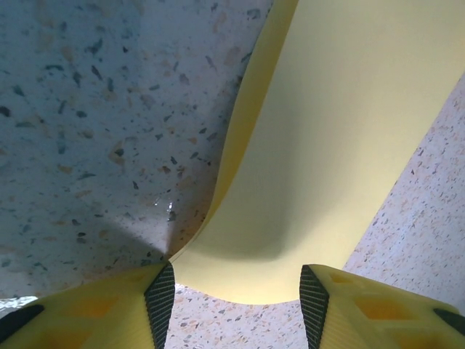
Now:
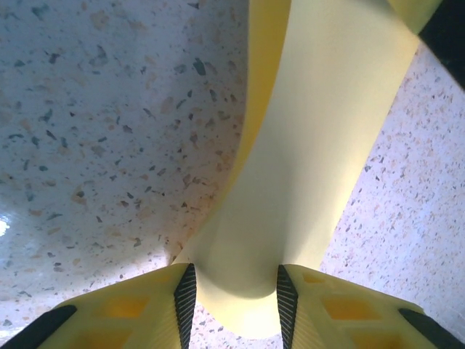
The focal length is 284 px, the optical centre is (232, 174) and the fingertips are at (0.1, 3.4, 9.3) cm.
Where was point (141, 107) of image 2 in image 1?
[203, 53]
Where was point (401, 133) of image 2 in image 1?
[444, 126]
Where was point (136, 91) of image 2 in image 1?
[202, 32]
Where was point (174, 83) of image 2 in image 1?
[244, 31]
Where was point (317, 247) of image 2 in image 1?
[343, 242]
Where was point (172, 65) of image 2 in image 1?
[246, 7]
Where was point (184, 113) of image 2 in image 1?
[248, 69]
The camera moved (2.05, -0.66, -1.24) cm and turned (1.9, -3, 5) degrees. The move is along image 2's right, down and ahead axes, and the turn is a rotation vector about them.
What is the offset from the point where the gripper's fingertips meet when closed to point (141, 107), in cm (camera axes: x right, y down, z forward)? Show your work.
Match in image 1: (203, 53)
Lens distortion: small
Corrected for the turn = (203, 53) rotated by (-1.9, 3, -5) degrees = (208, 67)
Disparity in x = 208 - 141 = 67 px
Pixels from centre = 208 - 232 = -24 px
Depth = (focal length × move right - pixels from centre × move ahead) / disparity = (284 × 2.05 - (-24) × (-1.24)) / 67 = (582.2 - 29.76) / 67 = 552.44 / 67 = 8.2 cm
Right of the camera = (x - centre x) × depth / focal length = (141 - 232) × 8.2 / 284 = -2.6 cm
Down from the camera = (y - centre y) × depth / focal length = (107 - 174) × 8.2 / 284 = -1.9 cm
Offset = (right, down, depth) - fingertips = (-2.6, -1.9, 8.2) - (0.1, 3.4, 9.3) = (-2.7, -5.3, -1.1) cm
Between the fingers? no
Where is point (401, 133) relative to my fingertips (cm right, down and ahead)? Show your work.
Match in image 1: (444, 126)
Lens distortion: small
Corrected for the turn = (444, 126) rotated by (-1.9, 3, -5) degrees = (462, 114)
Disparity in x = 462 - 401 = 61 px
Pixels from centre = 462 - 232 = 230 px
Depth = (focal length × move right - pixels from centre × move ahead) / disparity = (284 × 2.05 - 230 × (-1.24)) / 61 = (582.2 - (-285.2)) / 61 = 867.4 / 61 = 14.2 cm
Right of the camera ≈ 8.6 cm
Down from the camera ≈ -2.1 cm
Offset = (right, down, depth) - fingertips = (8.6, -2.1, 14.2) - (0.1, 3.4, 9.3) = (8.5, -5.5, 4.9) cm
Between the fingers? no
